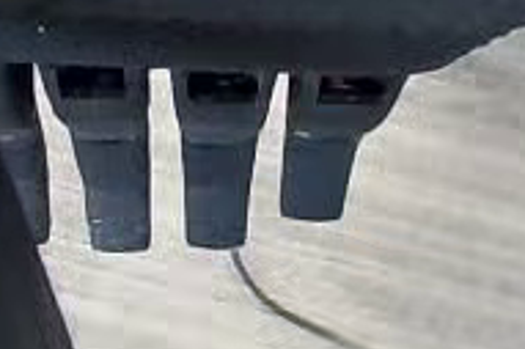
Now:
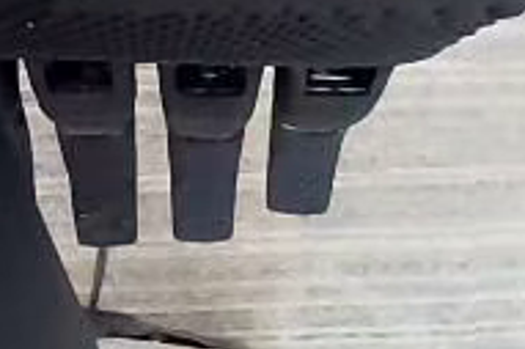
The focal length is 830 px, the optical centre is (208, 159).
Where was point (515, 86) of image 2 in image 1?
out of view
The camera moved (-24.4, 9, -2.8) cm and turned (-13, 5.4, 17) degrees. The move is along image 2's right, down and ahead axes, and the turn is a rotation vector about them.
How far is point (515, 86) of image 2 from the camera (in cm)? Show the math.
Match in image 1: out of view, so can't triangulate
Estimated depth ≈ 67.6 cm
